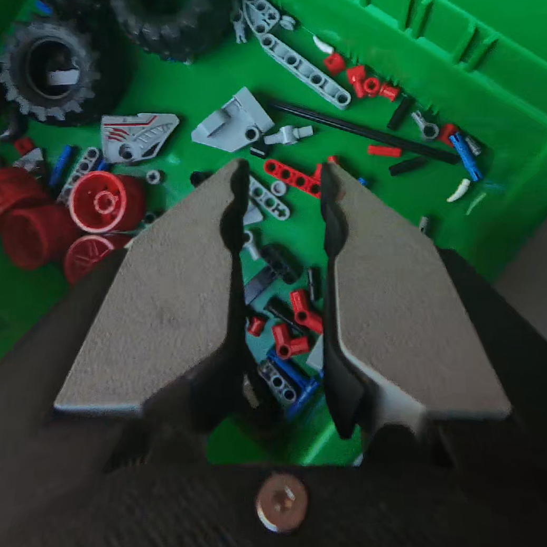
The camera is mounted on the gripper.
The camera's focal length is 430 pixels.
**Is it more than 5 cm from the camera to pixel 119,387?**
yes

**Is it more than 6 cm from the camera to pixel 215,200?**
yes

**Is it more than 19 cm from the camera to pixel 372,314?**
no

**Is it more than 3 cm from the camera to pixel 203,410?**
yes

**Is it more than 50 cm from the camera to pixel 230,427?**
no

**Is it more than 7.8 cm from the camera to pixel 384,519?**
no

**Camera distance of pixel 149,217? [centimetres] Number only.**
22.1

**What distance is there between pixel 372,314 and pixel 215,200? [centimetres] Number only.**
5.1

